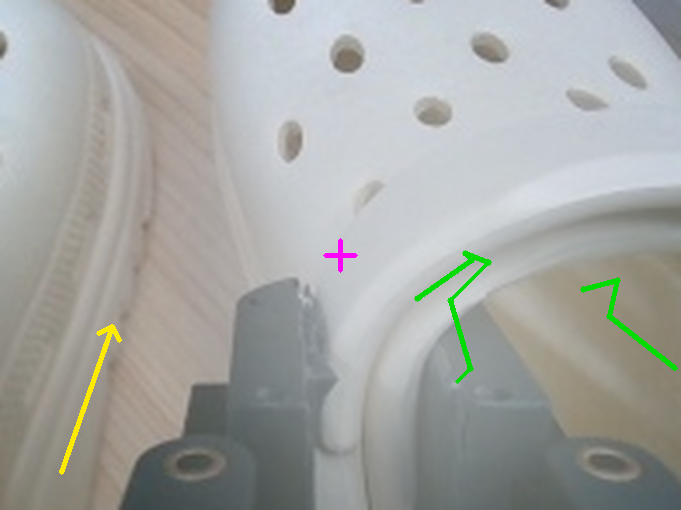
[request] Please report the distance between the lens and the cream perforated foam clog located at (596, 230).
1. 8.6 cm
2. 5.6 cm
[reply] 1.
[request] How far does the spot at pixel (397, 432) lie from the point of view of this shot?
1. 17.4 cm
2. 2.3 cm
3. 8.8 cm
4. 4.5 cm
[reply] 3.
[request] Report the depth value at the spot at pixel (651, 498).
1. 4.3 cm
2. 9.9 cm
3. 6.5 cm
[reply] 3.
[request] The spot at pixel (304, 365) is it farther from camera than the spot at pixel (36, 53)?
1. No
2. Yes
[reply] 1.
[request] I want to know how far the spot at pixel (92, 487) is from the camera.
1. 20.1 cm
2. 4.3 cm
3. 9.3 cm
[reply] 1.
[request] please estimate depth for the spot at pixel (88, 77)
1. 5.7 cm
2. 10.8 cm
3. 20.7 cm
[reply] 3.
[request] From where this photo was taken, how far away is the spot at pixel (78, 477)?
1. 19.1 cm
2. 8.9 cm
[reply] 1.
